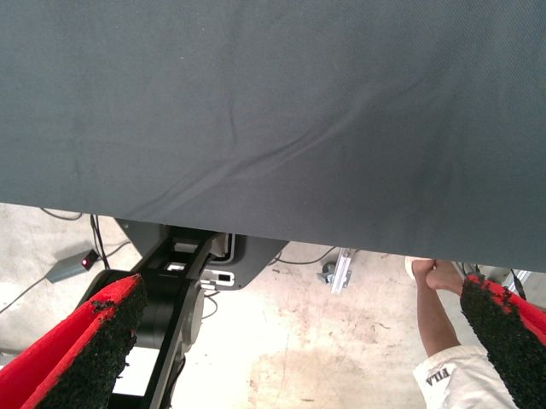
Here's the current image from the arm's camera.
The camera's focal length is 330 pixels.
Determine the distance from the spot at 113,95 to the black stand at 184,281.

40.3 cm

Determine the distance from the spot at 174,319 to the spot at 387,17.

47.9 cm

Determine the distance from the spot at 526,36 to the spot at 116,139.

27.6 cm

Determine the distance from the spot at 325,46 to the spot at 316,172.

8.6 cm

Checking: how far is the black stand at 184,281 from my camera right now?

56.1 cm

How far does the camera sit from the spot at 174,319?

49.9 cm

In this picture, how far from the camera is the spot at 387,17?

19.5 cm

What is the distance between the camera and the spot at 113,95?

22.1 cm

